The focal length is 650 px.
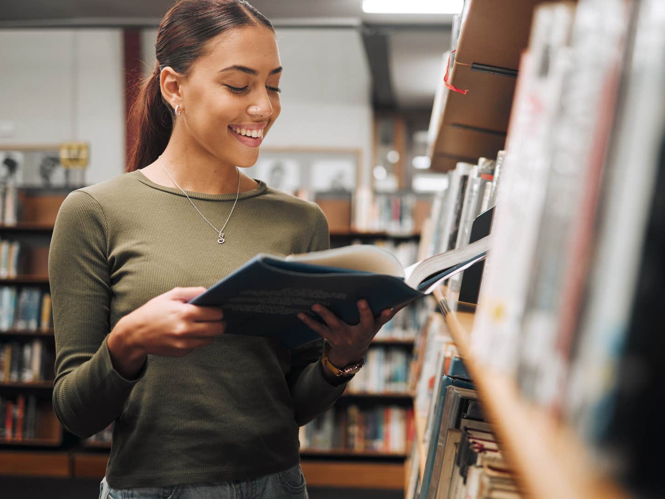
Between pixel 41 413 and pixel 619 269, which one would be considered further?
pixel 41 413

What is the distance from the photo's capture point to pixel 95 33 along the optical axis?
5.90 metres

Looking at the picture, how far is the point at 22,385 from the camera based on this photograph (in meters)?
4.40

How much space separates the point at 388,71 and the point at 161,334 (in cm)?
508

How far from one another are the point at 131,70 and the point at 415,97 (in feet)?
18.8

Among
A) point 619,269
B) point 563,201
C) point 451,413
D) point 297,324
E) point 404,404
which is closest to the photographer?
point 619,269

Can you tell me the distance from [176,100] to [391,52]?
4.73 metres

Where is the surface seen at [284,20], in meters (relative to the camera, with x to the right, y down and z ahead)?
(-0.34, -1.60, 4.55)

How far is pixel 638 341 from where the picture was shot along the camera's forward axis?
10.4 inches

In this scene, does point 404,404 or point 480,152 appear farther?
point 404,404

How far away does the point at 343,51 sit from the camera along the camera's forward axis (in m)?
6.36

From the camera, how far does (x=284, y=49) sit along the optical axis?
622cm

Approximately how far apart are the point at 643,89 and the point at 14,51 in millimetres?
6555

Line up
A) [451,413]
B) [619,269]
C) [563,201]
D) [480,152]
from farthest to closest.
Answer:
[480,152] → [451,413] → [563,201] → [619,269]

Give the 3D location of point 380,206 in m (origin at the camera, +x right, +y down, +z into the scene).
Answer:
(0.32, -0.29, 4.42)

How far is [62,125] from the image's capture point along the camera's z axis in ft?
19.2

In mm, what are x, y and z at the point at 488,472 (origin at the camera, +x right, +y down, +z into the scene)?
(199, 284, 838)

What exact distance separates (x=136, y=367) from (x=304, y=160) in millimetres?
5426

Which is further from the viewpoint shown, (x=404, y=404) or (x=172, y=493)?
(x=404, y=404)

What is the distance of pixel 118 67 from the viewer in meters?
5.93

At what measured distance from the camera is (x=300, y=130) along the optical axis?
6302 millimetres

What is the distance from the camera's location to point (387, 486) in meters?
4.24

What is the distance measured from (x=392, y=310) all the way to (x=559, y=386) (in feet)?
1.96
